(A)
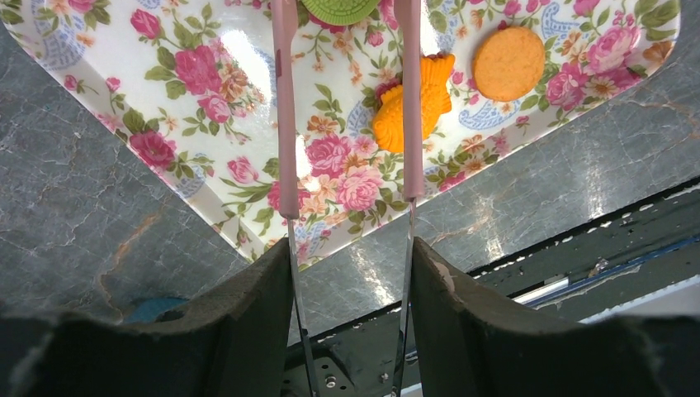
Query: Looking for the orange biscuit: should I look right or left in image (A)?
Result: right
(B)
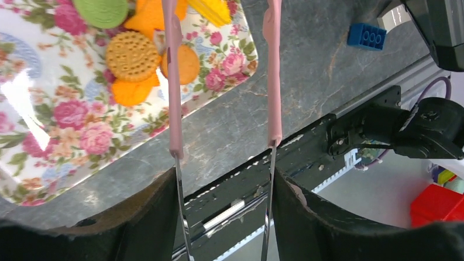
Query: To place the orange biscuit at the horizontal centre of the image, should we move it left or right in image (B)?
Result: right
